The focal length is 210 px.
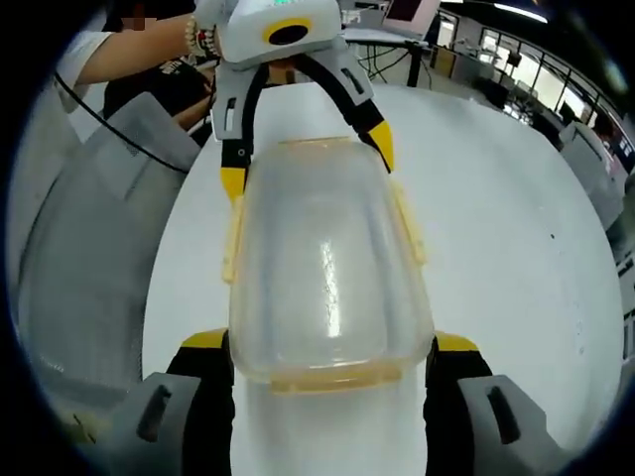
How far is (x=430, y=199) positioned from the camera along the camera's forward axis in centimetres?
22.5

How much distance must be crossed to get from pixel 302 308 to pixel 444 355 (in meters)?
0.07

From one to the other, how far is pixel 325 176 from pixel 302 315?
0.298 feet

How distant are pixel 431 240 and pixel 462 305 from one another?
75mm

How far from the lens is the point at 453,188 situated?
23.5 centimetres

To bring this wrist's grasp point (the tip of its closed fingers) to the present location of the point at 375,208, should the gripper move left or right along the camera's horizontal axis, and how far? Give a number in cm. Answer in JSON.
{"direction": "right", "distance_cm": 1.9}

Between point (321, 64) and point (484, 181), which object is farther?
point (484, 181)

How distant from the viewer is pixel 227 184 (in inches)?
5.85

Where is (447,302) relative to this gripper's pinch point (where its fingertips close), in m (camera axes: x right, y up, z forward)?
(0.102, -0.002, 0.038)

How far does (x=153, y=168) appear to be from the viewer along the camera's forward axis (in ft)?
0.77

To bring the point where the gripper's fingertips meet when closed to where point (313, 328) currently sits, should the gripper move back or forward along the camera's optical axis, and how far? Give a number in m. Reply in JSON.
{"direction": "back", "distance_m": 0.039}

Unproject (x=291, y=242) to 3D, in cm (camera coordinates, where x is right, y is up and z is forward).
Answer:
(-1.8, 0.0, 11.2)

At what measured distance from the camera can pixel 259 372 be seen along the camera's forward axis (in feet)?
0.26

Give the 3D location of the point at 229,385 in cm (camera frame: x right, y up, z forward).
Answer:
(-4.7, -7.0, 7.7)

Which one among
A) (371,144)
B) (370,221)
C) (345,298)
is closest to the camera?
(345,298)

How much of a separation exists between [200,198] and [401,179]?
259 millimetres

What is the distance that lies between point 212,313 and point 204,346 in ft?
0.33

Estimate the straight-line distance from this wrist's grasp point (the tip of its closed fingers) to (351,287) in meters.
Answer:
0.04

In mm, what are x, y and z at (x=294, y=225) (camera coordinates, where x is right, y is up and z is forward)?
(-18, 9, 117)

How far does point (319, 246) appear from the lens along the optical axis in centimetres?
11.0

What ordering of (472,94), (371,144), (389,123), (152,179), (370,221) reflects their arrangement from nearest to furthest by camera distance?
(370,221)
(371,144)
(152,179)
(389,123)
(472,94)

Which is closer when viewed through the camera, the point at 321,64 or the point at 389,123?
the point at 321,64

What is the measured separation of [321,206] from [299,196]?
17 mm

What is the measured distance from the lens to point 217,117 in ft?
0.40

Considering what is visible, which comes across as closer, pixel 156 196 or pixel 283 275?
pixel 283 275

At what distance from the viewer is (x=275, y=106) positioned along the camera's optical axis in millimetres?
362

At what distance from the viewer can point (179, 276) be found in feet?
0.61
